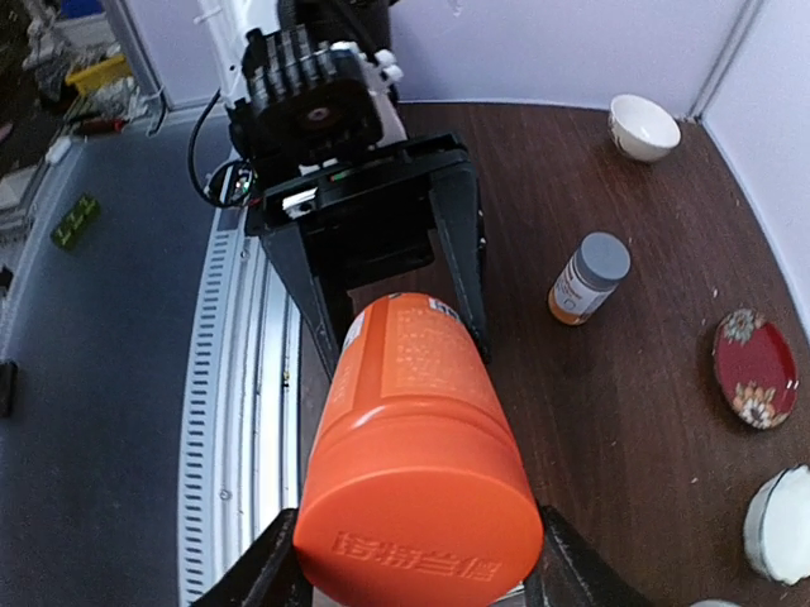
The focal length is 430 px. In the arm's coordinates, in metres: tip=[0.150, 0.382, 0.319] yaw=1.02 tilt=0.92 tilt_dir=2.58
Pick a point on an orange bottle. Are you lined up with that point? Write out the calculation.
Orange bottle: pixel (418, 515)
Going straight down, the gripper lands at: (418, 530)
Error right in the image ~ -0.001 m
Error up in the image ~ 0.003 m
Image right, in the arm's axes = (cos(yaw), sin(yaw)) = (cos(1.02), sin(1.02)) = (0.523, 0.852)
Image up, in the arm's axes = (-sin(yaw), cos(yaw)) = (-0.852, 0.523)
Move = error right * image right + error up * image up = -0.001 * (0.523, 0.852) + 0.003 * (-0.852, 0.523) = (-0.003, 0.001) m
New position = tip + move = (0.150, 0.382) + (-0.003, 0.001) = (0.147, 0.383) m
Length of the move = sqrt((-0.003)**2 + 0.001**2) = 0.003 m
Lined up (within 0.02 m)? 0.003 < 0.02, so yes
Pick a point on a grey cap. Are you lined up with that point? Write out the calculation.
Grey cap: pixel (603, 258)
Going straight down, the gripper lands at: (418, 530)
Error right in the image ~ 0.175 m
Error up in the image ~ 0.212 m
Image right, in the arm's axes = (cos(yaw), sin(yaw)) = (cos(1.02), sin(1.02)) = (0.523, 0.852)
Image up, in the arm's axes = (-sin(yaw), cos(yaw)) = (-0.852, 0.523)
Move = error right * image right + error up * image up = 0.175 * (0.523, 0.852) + 0.212 * (-0.852, 0.523) = (-0.089, 0.260) m
New position = tip + move = (0.150, 0.382) + (-0.089, 0.260) = (0.061, 0.642) m
Length of the move = sqrt((-0.089)**2 + 0.260**2) = 0.275 m
Lined up (within 0.02 m)? 0.275 >= 0.02, so no
